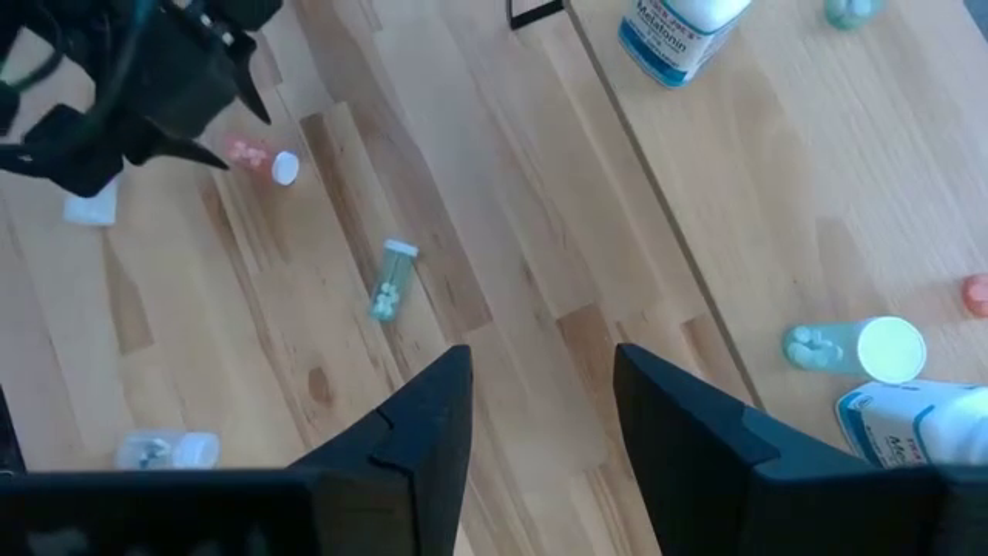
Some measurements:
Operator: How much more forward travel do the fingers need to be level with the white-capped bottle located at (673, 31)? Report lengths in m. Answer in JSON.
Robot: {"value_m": 0.166}
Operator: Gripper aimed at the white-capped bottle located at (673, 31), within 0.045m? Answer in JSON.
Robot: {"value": false}
